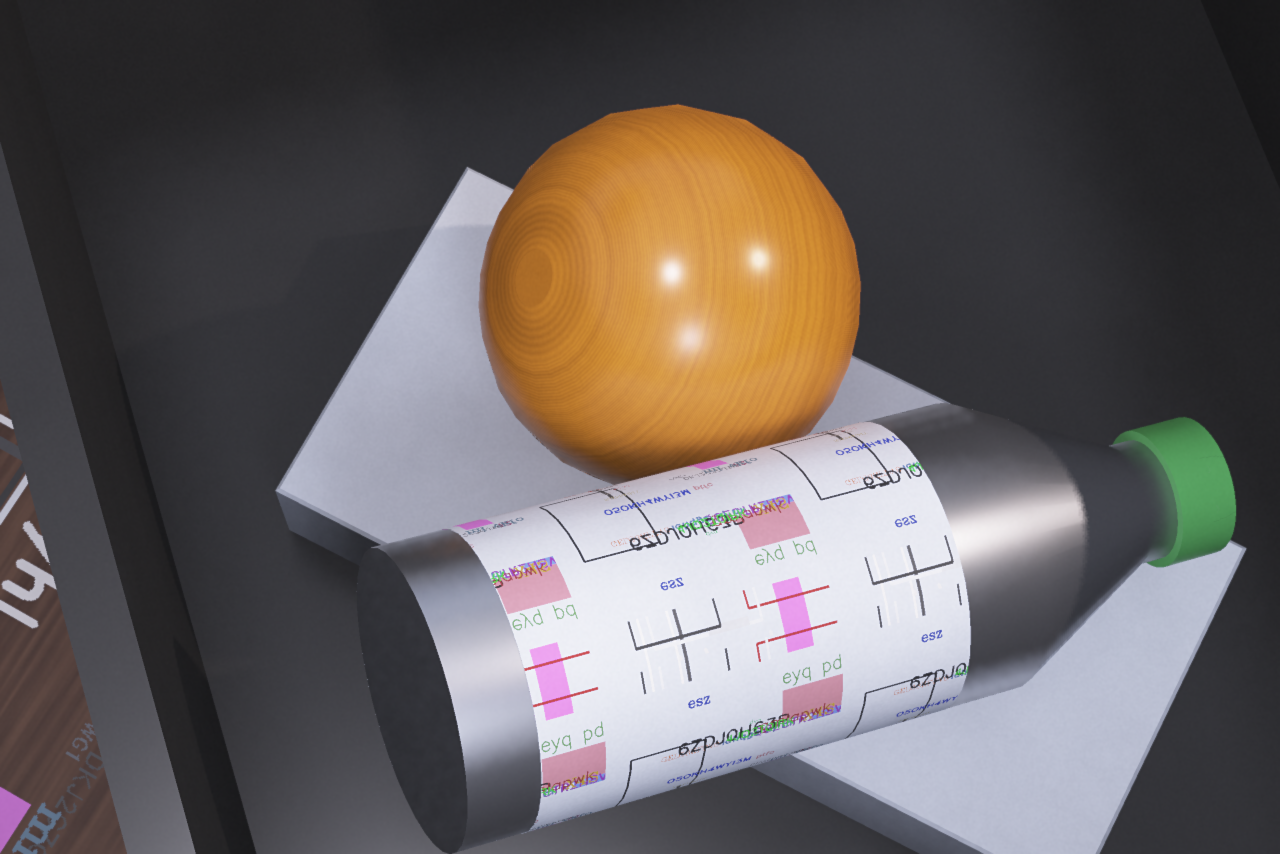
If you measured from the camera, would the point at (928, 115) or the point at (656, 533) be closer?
Pretty sure it's the point at (656, 533).

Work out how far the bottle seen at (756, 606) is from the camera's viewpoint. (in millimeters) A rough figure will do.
589 mm or so.

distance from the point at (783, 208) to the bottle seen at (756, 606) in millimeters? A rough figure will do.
About 86 mm.

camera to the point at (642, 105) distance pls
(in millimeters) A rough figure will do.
Roughly 746 mm.

